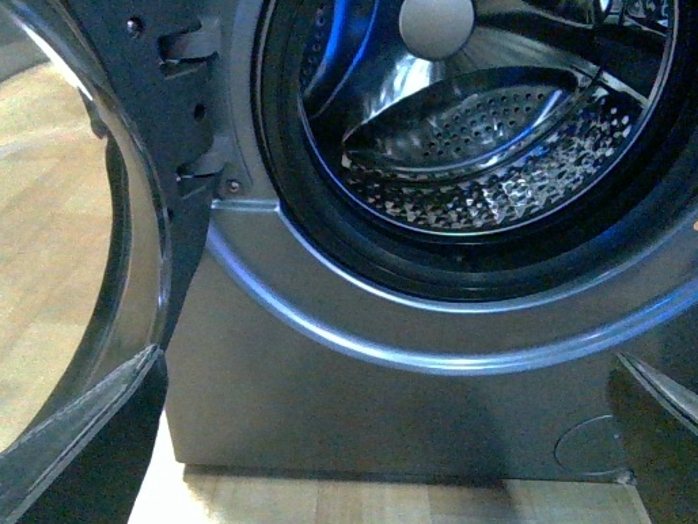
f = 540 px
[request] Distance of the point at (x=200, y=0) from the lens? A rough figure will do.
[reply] It's about 358 mm away.
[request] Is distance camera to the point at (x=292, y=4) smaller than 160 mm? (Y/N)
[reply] N
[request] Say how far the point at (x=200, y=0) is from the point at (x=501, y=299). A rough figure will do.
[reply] Looks like 361 mm.
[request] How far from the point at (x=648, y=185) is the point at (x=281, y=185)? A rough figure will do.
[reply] Somewhere around 315 mm.
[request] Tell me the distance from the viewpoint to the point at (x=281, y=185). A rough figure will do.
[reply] Maybe 449 mm.
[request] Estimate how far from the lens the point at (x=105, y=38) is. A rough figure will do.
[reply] I'd estimate 271 mm.
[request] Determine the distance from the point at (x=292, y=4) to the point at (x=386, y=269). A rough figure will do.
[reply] Around 241 mm, point to point.
